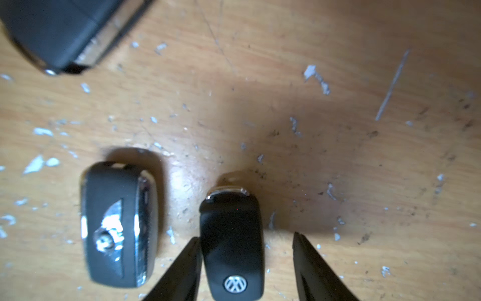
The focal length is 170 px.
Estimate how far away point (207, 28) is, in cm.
7.5
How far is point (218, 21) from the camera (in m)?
0.074
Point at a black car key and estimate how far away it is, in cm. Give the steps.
Pixel: (231, 224)
Opposite edges: (201, 246), (262, 241)
Apparent size = √((262 − 201)² + (246 − 241)²) = 61 px
Actual size ≈ 3.2 cm
Depth = focal length × actual size / apparent size = 170 × 3.2 / 61 = 8.9 cm
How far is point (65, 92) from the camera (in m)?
0.081
